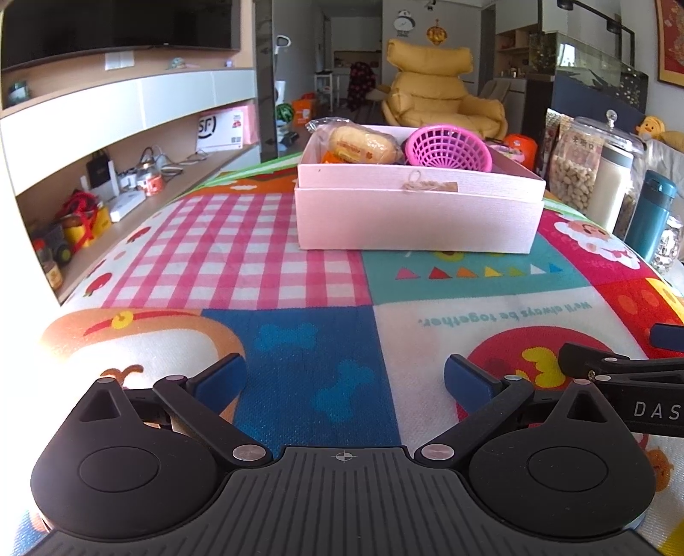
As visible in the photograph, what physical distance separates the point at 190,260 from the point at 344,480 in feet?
0.72

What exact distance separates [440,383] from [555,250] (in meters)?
0.20

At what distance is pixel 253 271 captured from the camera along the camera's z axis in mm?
222

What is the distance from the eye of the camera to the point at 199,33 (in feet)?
3.62

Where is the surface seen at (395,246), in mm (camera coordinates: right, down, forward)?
(40, -27, 243)

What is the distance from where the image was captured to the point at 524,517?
37 millimetres

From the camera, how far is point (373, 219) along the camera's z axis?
0.753ft

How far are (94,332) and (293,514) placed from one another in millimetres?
196

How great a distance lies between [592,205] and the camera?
0.44m

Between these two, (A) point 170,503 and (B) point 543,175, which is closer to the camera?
(A) point 170,503

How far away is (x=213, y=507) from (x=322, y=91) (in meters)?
5.33

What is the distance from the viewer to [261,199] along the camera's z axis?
0.33m

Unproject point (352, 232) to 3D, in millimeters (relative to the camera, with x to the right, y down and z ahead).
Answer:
(7, -37, 236)

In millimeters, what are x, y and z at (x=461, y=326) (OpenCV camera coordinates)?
(70, 26, 179)

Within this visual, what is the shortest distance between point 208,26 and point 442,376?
73.34 inches

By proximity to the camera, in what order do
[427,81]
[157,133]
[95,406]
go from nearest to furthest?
[95,406]
[157,133]
[427,81]

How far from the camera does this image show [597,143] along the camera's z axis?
507 mm

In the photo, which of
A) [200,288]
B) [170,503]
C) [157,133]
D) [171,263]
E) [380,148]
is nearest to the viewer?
[170,503]

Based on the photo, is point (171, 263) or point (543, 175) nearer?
point (171, 263)

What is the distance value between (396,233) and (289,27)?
4.00m

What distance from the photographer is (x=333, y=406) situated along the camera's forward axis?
0.14 m

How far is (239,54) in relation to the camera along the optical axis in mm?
1556

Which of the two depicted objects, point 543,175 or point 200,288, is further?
point 543,175
